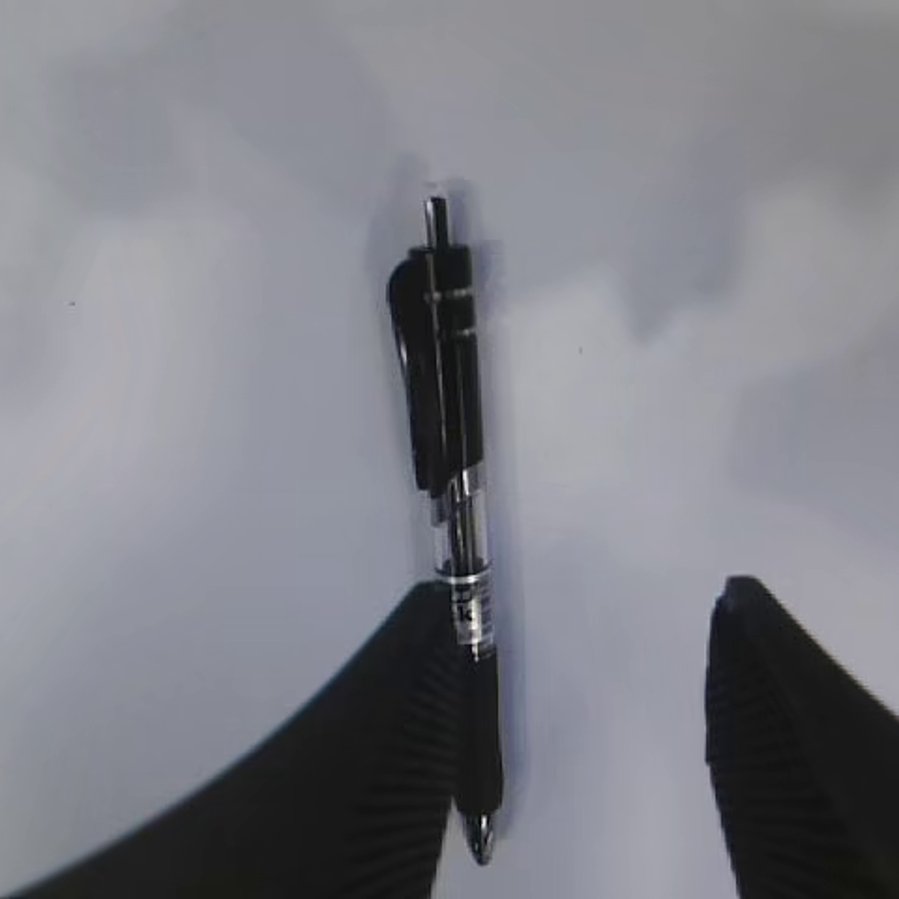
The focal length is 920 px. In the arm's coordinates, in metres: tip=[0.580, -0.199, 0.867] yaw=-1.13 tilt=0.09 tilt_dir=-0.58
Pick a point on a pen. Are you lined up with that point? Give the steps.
Pen: pixel (456, 452)
Where the gripper would land: (546, 408)
Error right in the picture ~ -0.019 m
Error up in the picture ~ -0.004 m
Picture right, in the arm's axes = (cos(yaw), sin(yaw)) = (cos(-1.13), sin(-1.13)) = (0.427, -0.904)
Picture up, in the arm's axes = (-sin(yaw), cos(yaw)) = (0.904, 0.427)
Move = error right * picture right + error up * picture up = -0.019 * (0.427, -0.904) + (-0.004) * (0.904, 0.427) = (-0.012, 0.015) m
Target = tip + move = (0.580, -0.199) + (-0.012, 0.015) = (0.568, -0.184) m
Distance to move = sqrt((-0.012)**2 + 0.015**2) = 0.019 m
Lined up (within 0.02 m)? 0.019 < 0.02, so yes
